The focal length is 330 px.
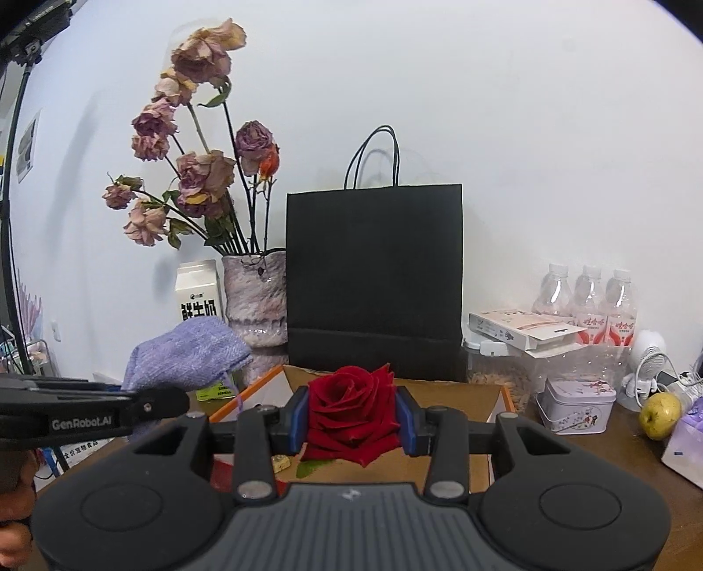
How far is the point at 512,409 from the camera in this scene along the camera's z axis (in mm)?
331

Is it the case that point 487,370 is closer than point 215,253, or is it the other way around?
point 487,370

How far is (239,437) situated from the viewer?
0.256ft

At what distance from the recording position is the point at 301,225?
45.0cm

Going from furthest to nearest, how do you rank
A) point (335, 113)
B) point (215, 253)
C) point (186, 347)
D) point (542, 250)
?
point (215, 253) > point (335, 113) > point (542, 250) > point (186, 347)

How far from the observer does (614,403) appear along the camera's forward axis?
1.354 feet

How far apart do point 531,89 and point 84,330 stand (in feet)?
4.798

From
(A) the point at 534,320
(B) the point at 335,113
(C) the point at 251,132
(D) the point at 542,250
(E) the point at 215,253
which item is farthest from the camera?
(E) the point at 215,253

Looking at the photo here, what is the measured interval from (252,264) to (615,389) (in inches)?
24.94

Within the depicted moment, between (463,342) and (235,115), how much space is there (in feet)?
1.983

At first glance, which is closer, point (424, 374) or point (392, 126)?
point (424, 374)

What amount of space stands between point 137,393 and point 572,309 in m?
0.555

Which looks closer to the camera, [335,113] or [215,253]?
[335,113]

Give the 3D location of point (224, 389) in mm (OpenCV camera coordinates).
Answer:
(-221, 124, 521)

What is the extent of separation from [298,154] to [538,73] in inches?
18.01

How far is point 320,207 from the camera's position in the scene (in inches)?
17.16

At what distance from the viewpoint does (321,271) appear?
0.454 meters

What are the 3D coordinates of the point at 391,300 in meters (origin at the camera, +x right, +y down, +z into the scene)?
(0.051, -0.021, 0.429)

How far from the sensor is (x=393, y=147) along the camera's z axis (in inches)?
18.99

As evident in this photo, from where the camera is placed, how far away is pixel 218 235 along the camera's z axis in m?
0.486

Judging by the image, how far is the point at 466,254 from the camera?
19.36 inches

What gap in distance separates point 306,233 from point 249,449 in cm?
40.9

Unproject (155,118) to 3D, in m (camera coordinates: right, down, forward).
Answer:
(-0.259, -0.260, 0.311)
